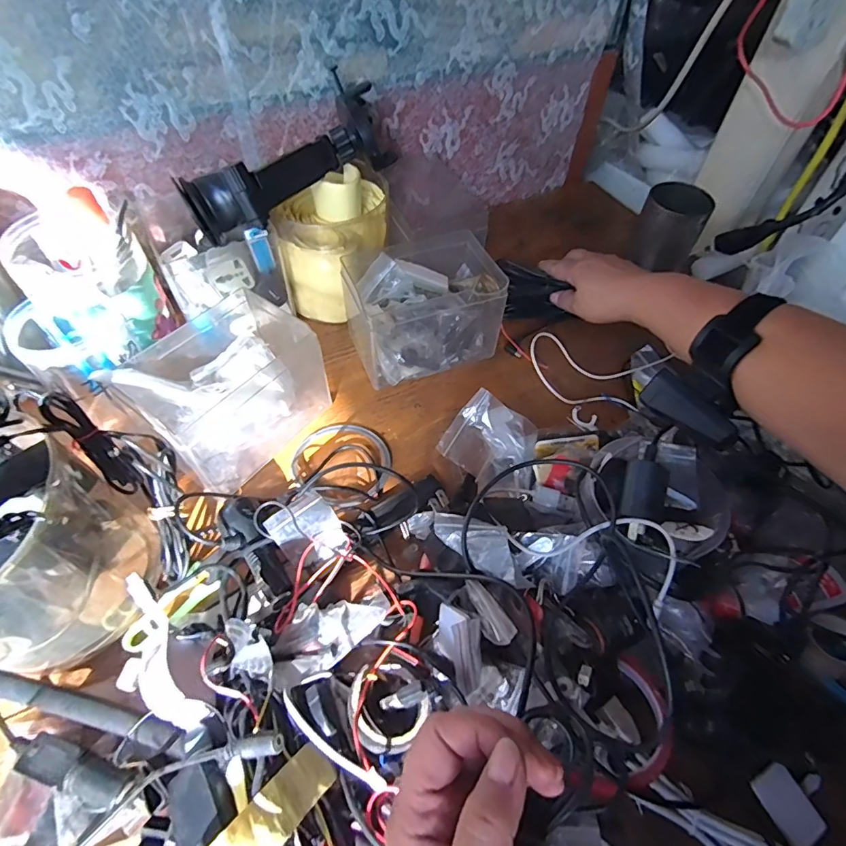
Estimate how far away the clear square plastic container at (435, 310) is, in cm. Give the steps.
Endpoints: (348, 325), (507, 281)
Actual size: about 16.7 cm
Size in pixels = sqrt((507 - 348)^2 + (325 - 281)^2) = 165 px
Focal length: about 460 px
Depth = focal length * actual size / size in pixels = 460 * 16.7 / 165 = 46.6 cm
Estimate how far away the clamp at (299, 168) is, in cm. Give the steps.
Endpoints: (173, 182), (371, 83)
Actual size: about 19.8 cm
Size in pixels = sqrt((371 - 173)^2 + (182 - 83)^2) = 221 px
Depth = focal length * actual size / size in pixels = 460 * 19.8 / 221 = 41.2 cm
